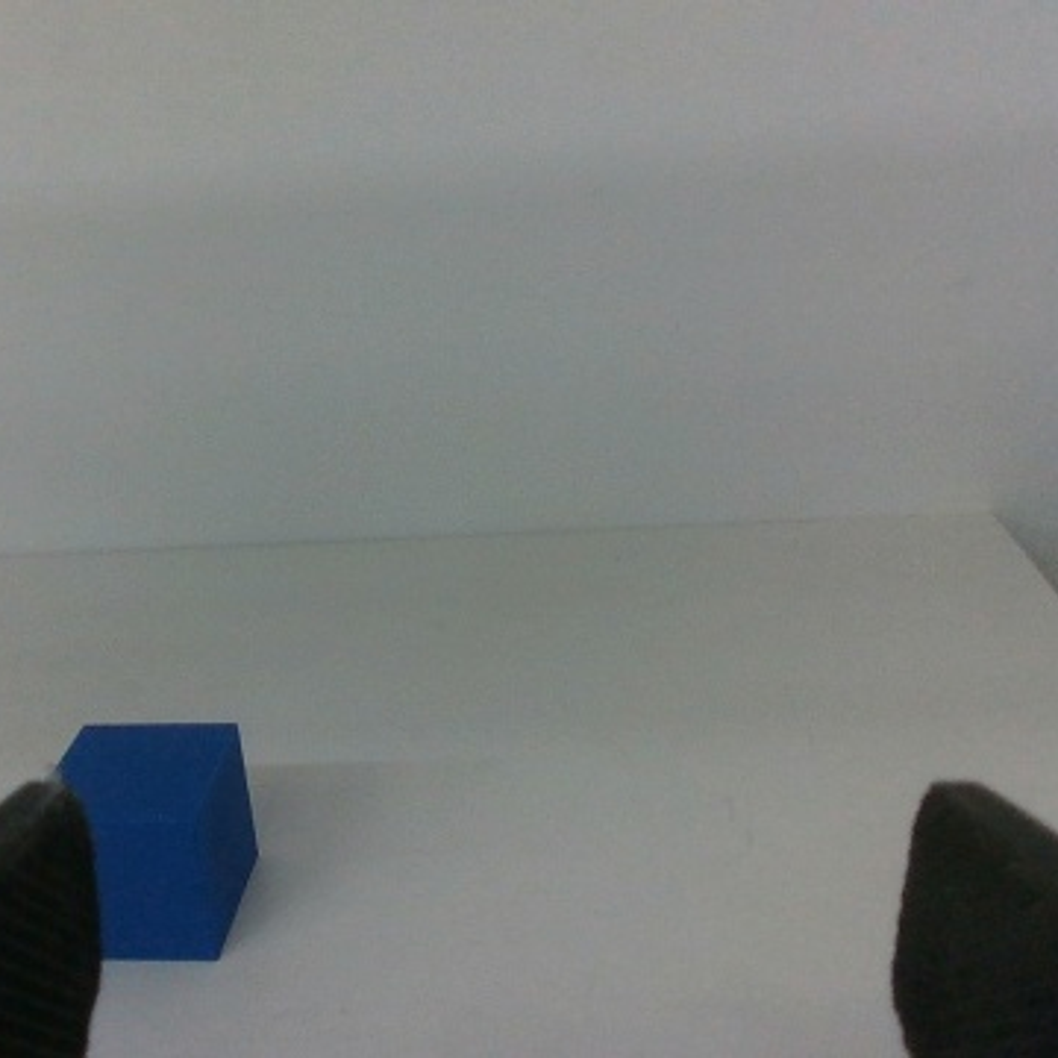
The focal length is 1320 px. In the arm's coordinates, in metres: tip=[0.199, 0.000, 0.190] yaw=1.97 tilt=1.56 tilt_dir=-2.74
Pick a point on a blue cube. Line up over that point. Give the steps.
Blue cube: at (163, 839)
Where the gripper would land: below the picture
Gap right in the picture ≈ -0.093 m
Gap up in the picture ≈ 0.217 m
Picture right, in the arm's axes = (cos(yaw), sin(yaw)) = (cos(1.97), sin(1.97)) = (-0.389, 0.921)
Picture up, in the arm's axes = (-sin(yaw), cos(yaw)) = (-0.921, -0.389)
Move = gap right × picture right + gap up × picture up = -0.093 × (-0.389, 0.921) + 0.217 × (-0.921, -0.389) = (-0.164, -0.170) m
Target = tip + move = (0.199, 0.000) + (-0.164, -0.170) = (0.035, -0.170) m
Length of the move = √((-0.164)² + (-0.170)²) = 0.236 m
Lined up already (within 0.02 m)? 0.236 ≥ 0.02, so no
